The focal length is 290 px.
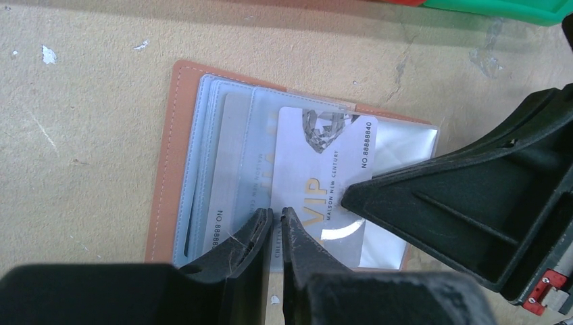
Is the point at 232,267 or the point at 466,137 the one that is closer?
the point at 232,267

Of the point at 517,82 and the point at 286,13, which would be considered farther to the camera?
the point at 517,82

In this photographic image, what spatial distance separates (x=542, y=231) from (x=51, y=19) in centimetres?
22.7

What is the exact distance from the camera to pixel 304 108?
15.3cm

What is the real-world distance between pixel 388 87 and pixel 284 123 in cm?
8.2

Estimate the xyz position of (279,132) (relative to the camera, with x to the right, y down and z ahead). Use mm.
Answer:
(-6, -17, 150)

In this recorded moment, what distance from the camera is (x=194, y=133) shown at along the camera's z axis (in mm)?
144

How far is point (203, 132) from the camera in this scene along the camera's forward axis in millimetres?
144

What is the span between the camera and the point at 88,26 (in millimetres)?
126

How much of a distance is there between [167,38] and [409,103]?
0.498ft

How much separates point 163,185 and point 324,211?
0.086 meters

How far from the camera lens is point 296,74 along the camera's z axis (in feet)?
0.537

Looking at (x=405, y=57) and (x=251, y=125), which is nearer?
(x=251, y=125)

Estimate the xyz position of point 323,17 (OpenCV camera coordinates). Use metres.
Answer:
(0.019, -0.085, 0.167)

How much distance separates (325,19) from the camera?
0.549 ft

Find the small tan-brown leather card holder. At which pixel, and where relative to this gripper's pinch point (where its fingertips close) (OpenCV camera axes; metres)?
(163, 176), offset (-0.055, -0.020, -0.005)

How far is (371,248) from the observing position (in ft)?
0.607

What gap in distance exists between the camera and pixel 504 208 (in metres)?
0.135

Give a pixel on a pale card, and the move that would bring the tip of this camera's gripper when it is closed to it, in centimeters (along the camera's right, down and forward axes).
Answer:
[232, 163], offset (-2.1, -2.6, -0.3)
